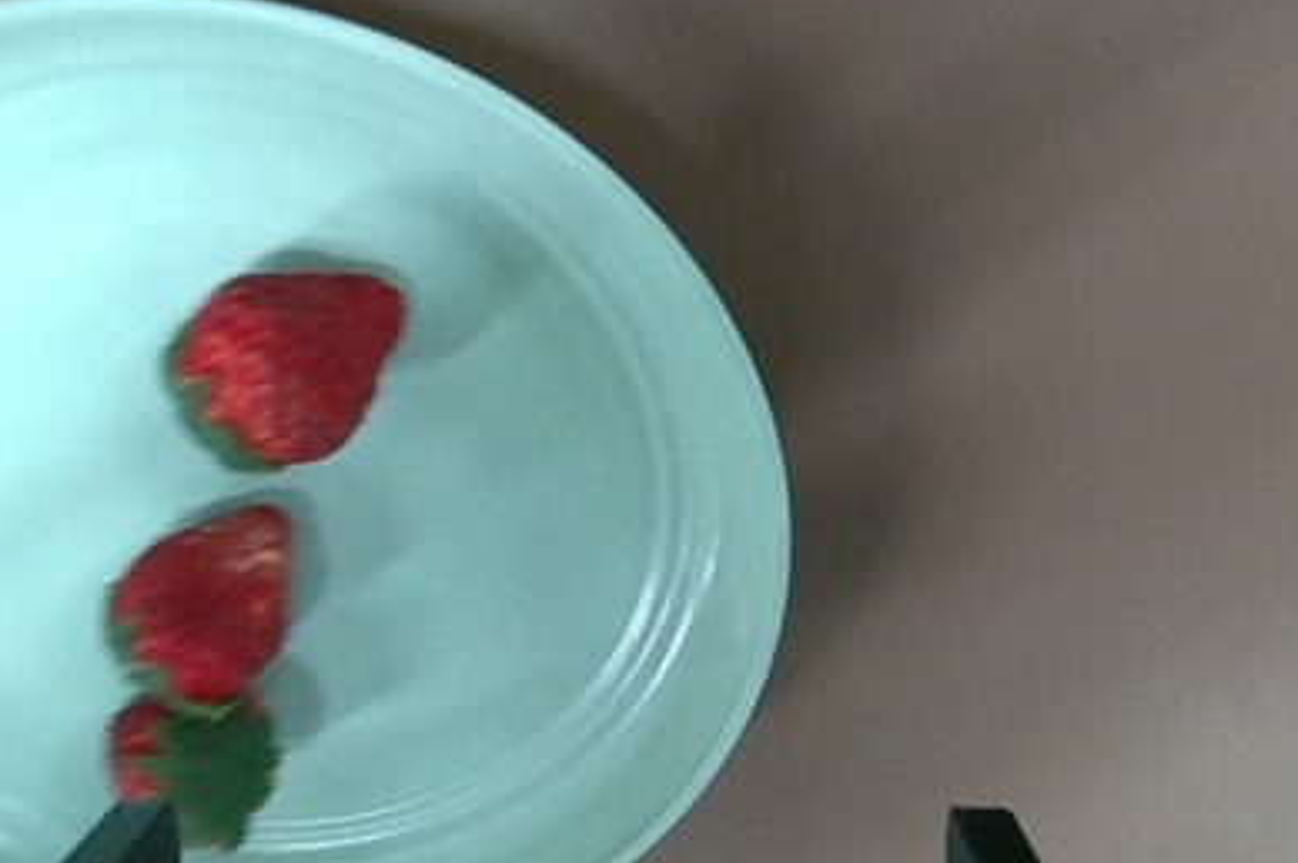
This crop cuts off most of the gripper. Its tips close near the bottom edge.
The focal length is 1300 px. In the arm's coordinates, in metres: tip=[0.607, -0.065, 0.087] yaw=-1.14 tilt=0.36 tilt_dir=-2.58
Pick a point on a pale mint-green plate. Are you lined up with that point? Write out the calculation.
Pale mint-green plate: pixel (573, 366)
Where the gripper would land: (568, 489)
Offset right in the picture ≈ 0.002 m
Offset up in the picture ≈ 0.026 m
Picture right, in the arm's axes = (cos(yaw), sin(yaw)) = (cos(-1.14), sin(-1.14)) = (0.418, -0.909)
Picture up, in the arm's axes = (-sin(yaw), cos(yaw)) = (0.909, 0.418)
Move = offset right · picture right + offset up · picture up = 0.002 · (0.418, -0.909) + 0.026 · (0.909, 0.418) = (0.024, 0.009) m
New position = tip + move = (0.607, -0.065) + (0.024, 0.009) = (0.631, -0.056) m
Length of the move = √(0.024² + 0.009²) = 0.026 m
Lined up (within 0.02 m)? 0.026 ≥ 0.02, so no
